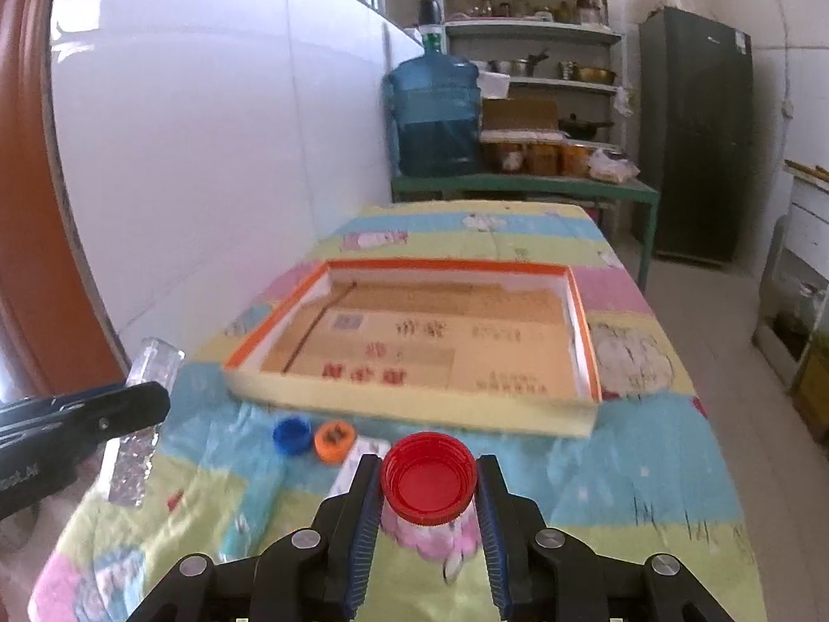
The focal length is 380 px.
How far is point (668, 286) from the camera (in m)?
1.563
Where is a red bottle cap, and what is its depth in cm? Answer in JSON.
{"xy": [430, 472], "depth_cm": 11.9}
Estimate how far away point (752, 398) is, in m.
0.936
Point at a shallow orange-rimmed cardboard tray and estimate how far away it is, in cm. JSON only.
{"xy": [454, 343], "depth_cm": 34.4}
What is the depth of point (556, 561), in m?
0.066
